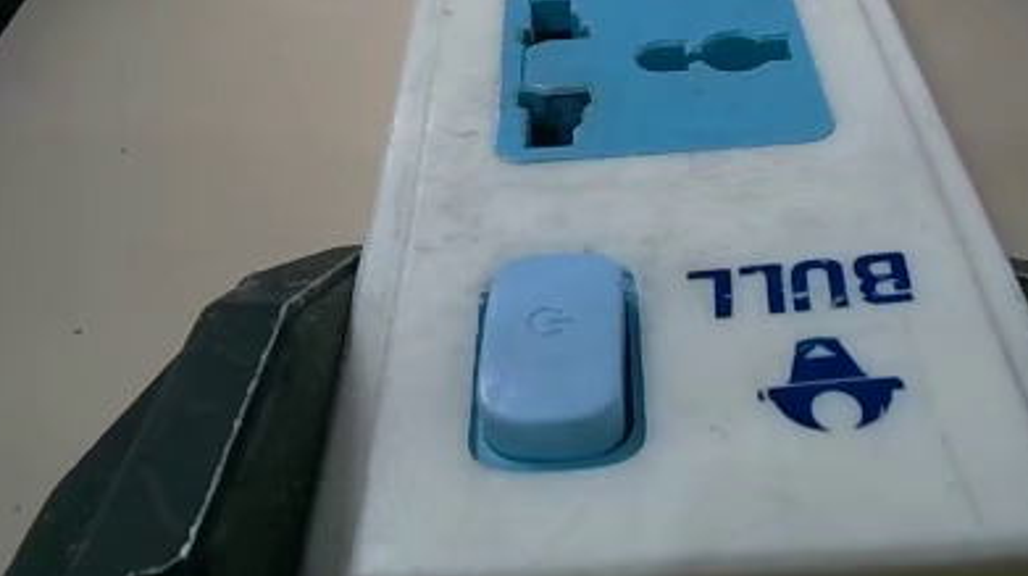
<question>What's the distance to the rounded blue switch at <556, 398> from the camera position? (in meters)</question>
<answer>Somewhere near 0.070 m.</answer>
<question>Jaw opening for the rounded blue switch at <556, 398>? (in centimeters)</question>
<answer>Roughly 1.0 cm.</answer>
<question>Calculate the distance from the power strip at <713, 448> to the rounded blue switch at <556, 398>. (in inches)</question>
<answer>I get 0.4 in.</answer>
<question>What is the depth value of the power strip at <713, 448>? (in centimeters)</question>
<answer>The depth is 7.0 cm.</answer>
